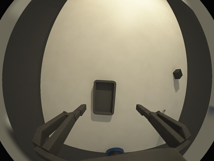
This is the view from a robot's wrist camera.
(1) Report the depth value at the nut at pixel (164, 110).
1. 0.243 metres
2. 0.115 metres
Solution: 1
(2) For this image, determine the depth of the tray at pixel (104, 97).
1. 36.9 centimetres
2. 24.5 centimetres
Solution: 2
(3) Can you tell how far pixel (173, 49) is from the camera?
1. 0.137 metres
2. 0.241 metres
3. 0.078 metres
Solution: 2
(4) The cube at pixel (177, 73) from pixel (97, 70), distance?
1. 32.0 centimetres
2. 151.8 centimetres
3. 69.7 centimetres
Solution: 1
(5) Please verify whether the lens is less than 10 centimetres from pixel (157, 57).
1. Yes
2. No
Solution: 2
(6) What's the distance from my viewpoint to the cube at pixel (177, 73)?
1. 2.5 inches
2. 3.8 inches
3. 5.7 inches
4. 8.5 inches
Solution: 4
